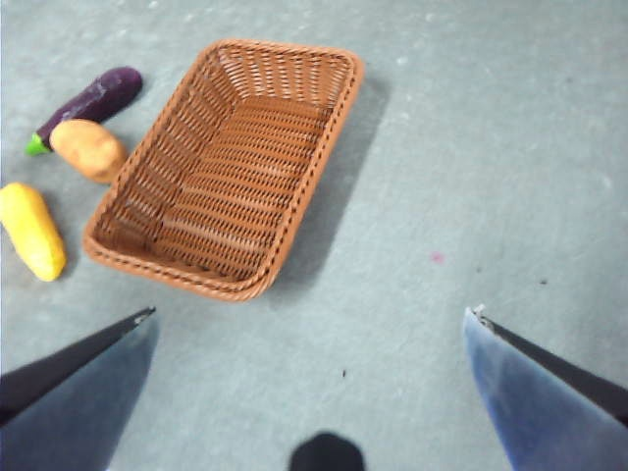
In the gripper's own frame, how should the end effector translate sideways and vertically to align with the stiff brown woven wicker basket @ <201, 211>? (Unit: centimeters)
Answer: It's 12.3 centimeters to the left and 7.1 centimeters down in the gripper's frame.
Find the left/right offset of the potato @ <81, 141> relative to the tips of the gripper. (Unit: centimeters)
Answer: It comes to 25.4 centimeters to the left.
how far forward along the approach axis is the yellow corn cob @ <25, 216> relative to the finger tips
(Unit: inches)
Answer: About 12.6 inches.
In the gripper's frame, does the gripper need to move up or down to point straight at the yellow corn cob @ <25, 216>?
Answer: For pointing at the yellow corn cob @ <25, 216>, the required vertical shift in the gripper's frame is down.
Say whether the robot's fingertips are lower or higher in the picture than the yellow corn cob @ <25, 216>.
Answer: The robot's fingertips are lower in the picture.
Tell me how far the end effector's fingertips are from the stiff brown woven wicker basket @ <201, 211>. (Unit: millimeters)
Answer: That's about 350 millimeters.
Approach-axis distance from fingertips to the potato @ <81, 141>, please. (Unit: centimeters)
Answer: 36.1 centimeters ahead.
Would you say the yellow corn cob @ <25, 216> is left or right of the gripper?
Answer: Left for the yellow corn cob @ <25, 216>.
